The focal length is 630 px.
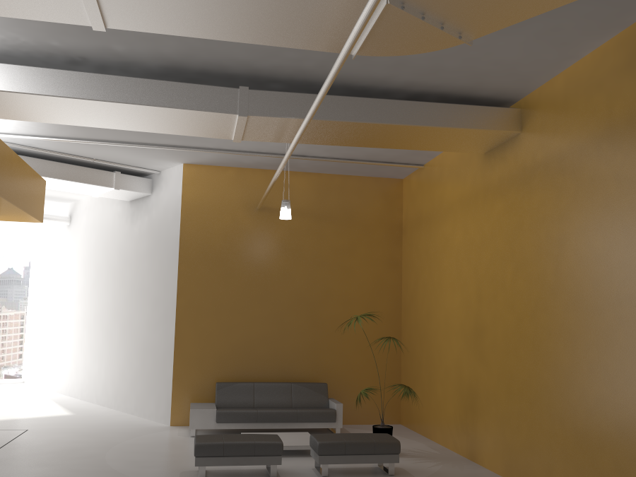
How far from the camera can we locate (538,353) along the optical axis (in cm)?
682

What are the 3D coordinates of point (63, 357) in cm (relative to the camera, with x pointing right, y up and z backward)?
(-591, -277, -1451)

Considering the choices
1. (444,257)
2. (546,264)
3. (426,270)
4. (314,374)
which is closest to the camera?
(546,264)

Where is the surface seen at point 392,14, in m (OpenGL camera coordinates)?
(0.56, 1.68, -4.75)

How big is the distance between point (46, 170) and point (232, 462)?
6274 millimetres

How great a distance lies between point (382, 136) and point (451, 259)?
2.58 metres

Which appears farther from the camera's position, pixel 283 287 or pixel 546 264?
pixel 283 287

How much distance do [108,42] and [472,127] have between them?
4087 millimetres

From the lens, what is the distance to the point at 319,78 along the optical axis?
7054 millimetres

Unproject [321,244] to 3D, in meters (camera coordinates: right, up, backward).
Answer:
(0.06, -0.12, -11.33)

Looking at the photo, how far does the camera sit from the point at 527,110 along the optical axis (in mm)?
7361

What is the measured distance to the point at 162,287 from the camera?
11.1m

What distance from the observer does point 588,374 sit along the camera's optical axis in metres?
5.94

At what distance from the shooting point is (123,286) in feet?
40.7

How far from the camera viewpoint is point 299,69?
6816 millimetres

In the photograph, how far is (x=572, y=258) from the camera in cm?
631

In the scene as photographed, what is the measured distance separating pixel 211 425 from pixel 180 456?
1.45 meters

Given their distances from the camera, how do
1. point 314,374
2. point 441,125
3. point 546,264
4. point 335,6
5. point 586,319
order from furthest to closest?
point 314,374, point 441,125, point 546,264, point 586,319, point 335,6

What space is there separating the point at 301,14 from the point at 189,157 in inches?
245

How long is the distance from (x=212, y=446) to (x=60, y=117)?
13.5 ft

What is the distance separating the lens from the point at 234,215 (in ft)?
36.4

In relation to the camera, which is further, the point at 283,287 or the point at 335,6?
the point at 283,287

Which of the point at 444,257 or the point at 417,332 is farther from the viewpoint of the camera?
the point at 417,332
